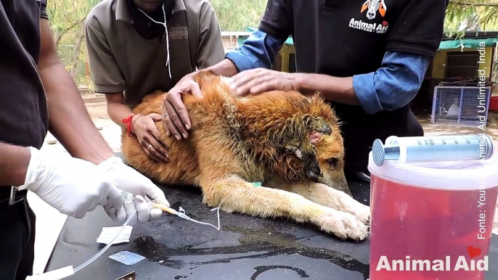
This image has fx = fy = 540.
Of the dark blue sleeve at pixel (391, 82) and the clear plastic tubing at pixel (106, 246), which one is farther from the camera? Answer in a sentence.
That's the dark blue sleeve.
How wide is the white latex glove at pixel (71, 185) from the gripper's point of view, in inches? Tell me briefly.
Something like 3 inches.
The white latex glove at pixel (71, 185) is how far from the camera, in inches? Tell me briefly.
Depth: 32 inches.
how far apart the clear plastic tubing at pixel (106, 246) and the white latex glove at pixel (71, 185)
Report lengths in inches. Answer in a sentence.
My estimate is 5 inches.
